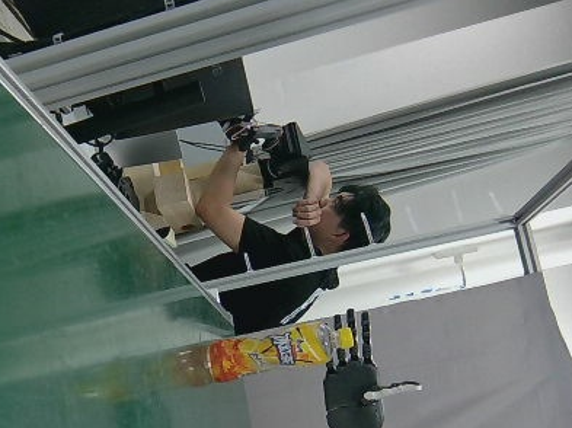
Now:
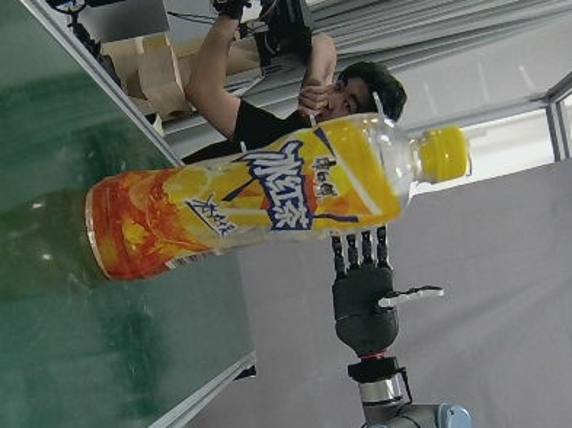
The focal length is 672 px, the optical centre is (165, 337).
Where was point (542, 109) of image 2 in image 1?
[511, 230]
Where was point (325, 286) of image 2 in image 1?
[317, 381]
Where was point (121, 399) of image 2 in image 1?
out of view
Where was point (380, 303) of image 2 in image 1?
[366, 396]
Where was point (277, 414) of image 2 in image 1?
out of view
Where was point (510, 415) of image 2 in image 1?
out of view
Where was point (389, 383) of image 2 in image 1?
out of view
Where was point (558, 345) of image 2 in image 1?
out of view
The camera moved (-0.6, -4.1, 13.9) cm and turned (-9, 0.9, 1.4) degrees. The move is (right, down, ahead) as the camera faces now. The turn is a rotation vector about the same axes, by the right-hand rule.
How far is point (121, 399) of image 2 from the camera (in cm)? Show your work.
Same point in image 1: out of view, so can't triangulate
Depth by eye ≈ 40.8 cm
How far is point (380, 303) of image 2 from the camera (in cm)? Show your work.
Same point in image 1: (366, 396)
Lens distortion: small
Without the rotation = (366, 396) rotated by (9, -0.9, -1.4) degrees = (354, 285)
Parallax in x = 354 − 380 = -26 px
Pixels from centre = 354 − 165 = 189 px
Depth = (focal length × move right − pixels from centre × move ahead) / parallax = (672 × (-0.6) − 189 × 13.9) / (-26) = (-403.2 − 2627.1) / (-26) = -3030.3 / (-26) = 116.6 cm
